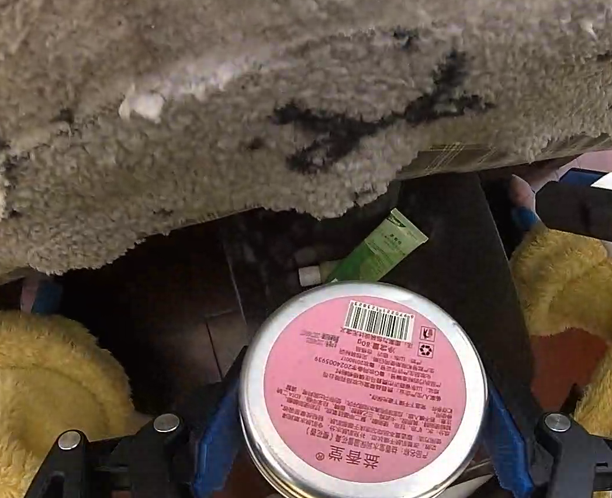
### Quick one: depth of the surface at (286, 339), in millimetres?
91

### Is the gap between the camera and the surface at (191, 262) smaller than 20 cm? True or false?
False

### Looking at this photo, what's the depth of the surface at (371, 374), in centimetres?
8.4

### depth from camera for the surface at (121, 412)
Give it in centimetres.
26.7

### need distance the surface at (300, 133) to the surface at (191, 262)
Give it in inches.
12.8

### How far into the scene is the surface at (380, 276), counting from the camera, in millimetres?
375

